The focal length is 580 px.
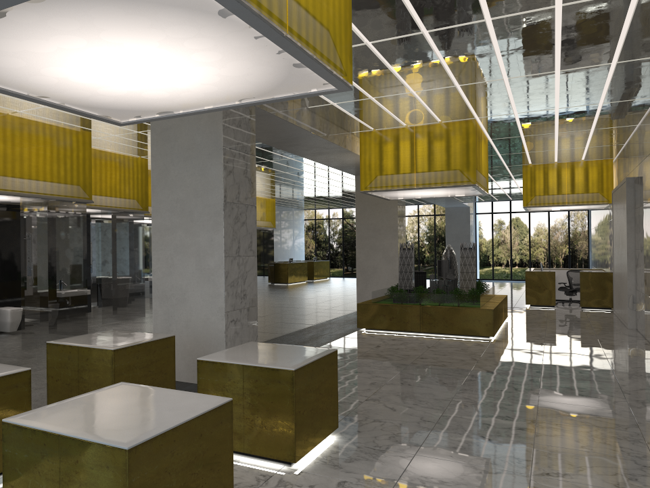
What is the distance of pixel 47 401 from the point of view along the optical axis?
781 centimetres

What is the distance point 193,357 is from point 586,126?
45.1ft

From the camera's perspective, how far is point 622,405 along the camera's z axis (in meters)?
10.4

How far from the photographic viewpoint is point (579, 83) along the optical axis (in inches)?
538

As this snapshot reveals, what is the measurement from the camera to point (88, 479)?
3841mm

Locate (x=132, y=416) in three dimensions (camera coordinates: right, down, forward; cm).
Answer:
(-153, 140, 443)

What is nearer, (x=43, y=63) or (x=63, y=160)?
(x=43, y=63)

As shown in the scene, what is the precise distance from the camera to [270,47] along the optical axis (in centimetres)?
475

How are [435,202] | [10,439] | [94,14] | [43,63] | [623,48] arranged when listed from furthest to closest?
[435,202] → [623,48] → [43,63] → [10,439] → [94,14]

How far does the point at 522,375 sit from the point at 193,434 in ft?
30.5

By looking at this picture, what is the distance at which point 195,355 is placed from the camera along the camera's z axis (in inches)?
413

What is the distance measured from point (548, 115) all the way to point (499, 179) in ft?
51.2

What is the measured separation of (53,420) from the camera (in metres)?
4.19

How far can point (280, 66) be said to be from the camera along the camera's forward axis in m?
5.29

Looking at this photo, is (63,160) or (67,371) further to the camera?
(63,160)

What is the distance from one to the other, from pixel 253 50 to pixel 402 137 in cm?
1287

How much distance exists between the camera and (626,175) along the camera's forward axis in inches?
866

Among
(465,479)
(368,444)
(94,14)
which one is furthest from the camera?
(368,444)

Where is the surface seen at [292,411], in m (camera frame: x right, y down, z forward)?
(-0.37, 1.87, 6.56)

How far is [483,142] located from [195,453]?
51.8 feet

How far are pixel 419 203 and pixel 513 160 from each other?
22375 millimetres

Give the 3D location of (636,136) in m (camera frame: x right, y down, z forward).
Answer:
(8.72, -3.10, 19.27)

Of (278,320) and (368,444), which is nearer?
(368,444)
